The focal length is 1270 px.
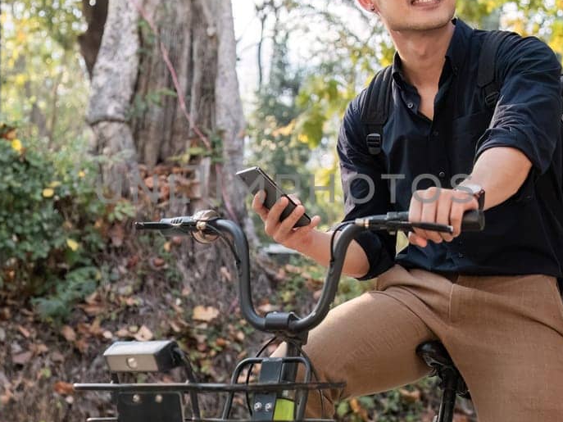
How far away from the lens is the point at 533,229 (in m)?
3.26

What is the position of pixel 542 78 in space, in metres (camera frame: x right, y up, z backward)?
(0.64, 0.33, -3.12)

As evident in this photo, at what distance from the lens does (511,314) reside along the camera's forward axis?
10.5 feet

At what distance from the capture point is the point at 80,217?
8542 millimetres

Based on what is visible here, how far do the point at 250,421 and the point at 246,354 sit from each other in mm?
5829

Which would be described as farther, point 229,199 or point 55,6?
point 55,6

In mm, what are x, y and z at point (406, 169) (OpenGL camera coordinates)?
(338, 113, -3418)

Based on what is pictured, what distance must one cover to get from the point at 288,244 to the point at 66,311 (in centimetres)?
537

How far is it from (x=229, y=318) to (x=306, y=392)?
616 centimetres

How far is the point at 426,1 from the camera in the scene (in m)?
3.26

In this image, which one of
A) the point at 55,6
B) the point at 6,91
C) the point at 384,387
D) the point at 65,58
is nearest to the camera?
the point at 384,387

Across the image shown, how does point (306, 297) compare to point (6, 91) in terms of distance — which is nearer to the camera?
point (306, 297)

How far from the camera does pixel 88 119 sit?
9504mm

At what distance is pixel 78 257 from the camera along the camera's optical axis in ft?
27.6

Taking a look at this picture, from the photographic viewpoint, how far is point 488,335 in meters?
3.19

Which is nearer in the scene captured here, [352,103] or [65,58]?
[352,103]

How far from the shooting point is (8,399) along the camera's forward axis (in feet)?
25.8

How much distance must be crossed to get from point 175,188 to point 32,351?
5.88 feet

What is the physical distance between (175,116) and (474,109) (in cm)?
652

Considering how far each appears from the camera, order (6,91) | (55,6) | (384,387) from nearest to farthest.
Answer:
1. (384,387)
2. (55,6)
3. (6,91)

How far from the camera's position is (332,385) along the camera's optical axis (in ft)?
8.31

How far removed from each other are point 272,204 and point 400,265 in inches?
29.4

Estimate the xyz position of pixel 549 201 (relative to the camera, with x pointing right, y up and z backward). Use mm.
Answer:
(695, 24, -3287)
